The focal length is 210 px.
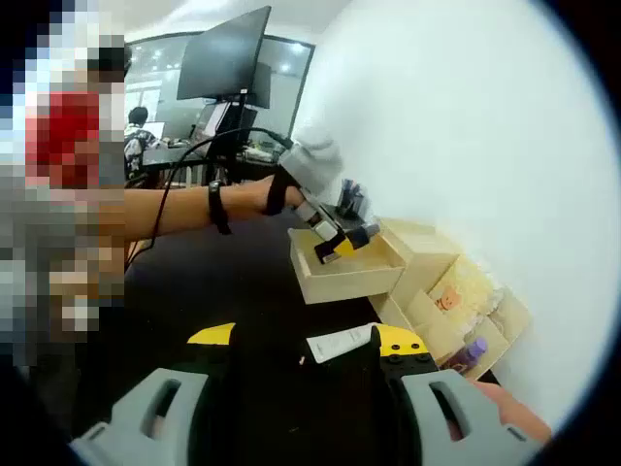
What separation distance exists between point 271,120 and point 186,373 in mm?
2627

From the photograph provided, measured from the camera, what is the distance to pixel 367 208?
30.71 inches

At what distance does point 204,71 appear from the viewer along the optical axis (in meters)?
0.568

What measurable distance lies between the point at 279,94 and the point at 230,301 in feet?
8.287

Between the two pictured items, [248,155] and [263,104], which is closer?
[263,104]

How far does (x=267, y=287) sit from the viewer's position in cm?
35.7

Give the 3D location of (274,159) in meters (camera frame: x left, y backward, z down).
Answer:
(0.253, -1.428, -0.530)

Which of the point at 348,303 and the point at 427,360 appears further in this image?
the point at 348,303

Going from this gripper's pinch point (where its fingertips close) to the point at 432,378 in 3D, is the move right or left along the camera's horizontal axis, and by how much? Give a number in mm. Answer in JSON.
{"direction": "right", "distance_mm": 36}

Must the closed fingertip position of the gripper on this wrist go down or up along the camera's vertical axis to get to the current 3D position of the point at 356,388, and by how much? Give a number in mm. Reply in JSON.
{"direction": "down", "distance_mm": 155}

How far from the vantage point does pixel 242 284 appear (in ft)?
1.134

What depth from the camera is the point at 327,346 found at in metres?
0.262

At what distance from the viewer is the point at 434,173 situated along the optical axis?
0.463 meters

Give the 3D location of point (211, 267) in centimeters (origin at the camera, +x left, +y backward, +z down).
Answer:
(18.9, -36.2, 6.9)

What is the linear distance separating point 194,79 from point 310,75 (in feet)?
5.657

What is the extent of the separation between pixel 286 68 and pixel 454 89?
234.9 centimetres

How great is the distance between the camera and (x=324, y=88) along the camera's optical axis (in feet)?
4.417

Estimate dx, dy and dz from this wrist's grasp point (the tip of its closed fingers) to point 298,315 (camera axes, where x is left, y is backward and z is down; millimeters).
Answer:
(28, -188, 81)

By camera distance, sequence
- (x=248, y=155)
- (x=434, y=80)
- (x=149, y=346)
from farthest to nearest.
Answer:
(x=248, y=155), (x=434, y=80), (x=149, y=346)

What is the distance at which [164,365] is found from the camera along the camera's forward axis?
16.6 centimetres

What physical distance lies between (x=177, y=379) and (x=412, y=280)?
0.356 meters

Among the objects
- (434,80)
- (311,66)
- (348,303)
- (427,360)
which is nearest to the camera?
(427,360)

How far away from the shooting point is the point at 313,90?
5.324ft

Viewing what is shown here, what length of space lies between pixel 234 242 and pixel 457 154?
58.7 cm

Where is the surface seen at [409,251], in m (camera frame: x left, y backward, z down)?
(-0.159, -0.294, 0.032)

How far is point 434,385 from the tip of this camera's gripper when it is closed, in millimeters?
87
